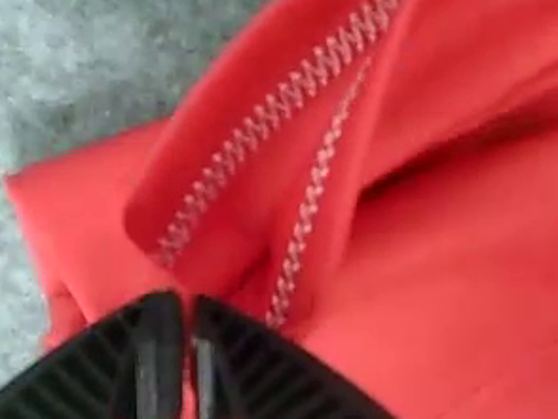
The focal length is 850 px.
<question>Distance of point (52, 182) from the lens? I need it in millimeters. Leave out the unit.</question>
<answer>147</answer>
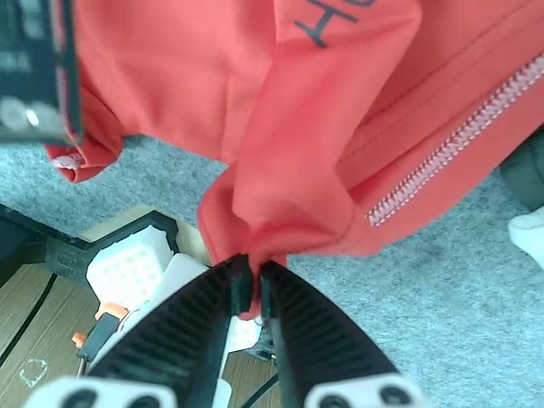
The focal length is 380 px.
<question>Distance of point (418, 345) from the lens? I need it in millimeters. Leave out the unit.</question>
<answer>234</answer>
